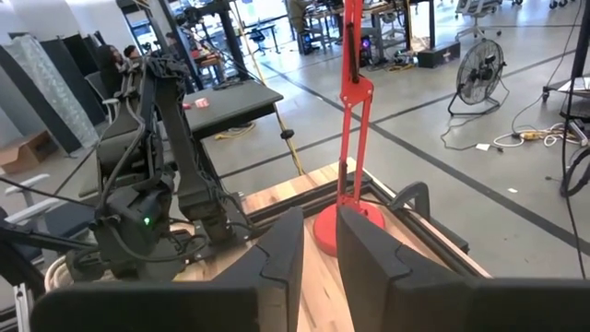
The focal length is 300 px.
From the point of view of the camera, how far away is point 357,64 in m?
0.450

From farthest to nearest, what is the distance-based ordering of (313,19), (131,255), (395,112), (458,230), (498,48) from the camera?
(313,19) > (395,112) > (498,48) > (458,230) > (131,255)

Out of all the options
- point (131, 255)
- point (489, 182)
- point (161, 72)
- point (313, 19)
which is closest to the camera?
point (131, 255)

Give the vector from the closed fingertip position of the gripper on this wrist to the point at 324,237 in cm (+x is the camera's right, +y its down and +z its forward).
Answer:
(5.4, 11.9, 48.1)

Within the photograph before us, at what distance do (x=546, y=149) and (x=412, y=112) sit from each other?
1.220 meters

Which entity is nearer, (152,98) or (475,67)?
(152,98)

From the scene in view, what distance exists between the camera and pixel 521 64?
11.052 ft

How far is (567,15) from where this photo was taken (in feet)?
14.490

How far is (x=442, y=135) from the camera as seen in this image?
2498 mm

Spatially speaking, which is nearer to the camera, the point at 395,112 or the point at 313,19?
the point at 395,112

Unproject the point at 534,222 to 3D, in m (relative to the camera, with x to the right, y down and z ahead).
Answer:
(1.253, 0.285, 1.535)

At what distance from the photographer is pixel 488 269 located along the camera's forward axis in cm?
138.0

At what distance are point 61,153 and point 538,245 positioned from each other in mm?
6018

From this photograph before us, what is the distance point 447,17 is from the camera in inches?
201.85

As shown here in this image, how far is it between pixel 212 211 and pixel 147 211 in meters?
0.248

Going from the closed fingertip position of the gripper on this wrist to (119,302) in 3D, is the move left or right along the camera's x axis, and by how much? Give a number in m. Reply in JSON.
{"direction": "left", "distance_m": 0.031}

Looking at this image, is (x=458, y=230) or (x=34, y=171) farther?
(x=34, y=171)

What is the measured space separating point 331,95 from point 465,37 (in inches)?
95.94

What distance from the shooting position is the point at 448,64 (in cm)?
400.8

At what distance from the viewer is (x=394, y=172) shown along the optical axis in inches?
87.43

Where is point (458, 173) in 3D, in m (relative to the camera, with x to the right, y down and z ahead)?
(1.133, 0.041, 2.029)

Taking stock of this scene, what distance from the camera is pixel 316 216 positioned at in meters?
0.688

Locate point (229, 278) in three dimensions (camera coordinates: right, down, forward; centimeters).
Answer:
(-1.2, 2.2, 5.8)

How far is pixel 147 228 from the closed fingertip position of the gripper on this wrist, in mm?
316

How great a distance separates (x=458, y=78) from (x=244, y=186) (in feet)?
6.942

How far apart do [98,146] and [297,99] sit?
408.1cm

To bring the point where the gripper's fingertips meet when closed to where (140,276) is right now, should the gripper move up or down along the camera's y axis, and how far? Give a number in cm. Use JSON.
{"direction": "down", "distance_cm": 11.8}
